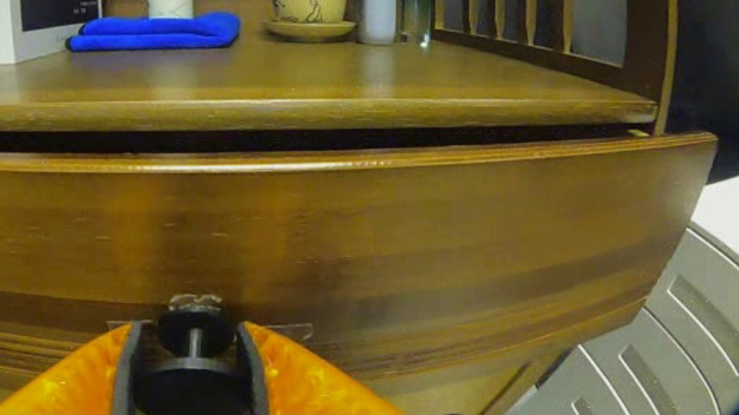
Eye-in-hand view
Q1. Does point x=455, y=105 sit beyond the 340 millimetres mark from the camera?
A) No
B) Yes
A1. A) No

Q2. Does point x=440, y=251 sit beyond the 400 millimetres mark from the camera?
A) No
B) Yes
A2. A) No

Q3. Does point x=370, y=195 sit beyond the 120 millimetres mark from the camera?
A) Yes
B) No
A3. A) Yes

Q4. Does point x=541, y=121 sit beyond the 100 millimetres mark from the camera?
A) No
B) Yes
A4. B) Yes

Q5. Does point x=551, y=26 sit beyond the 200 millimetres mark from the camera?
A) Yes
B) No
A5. A) Yes

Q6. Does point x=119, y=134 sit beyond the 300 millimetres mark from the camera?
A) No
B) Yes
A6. A) No

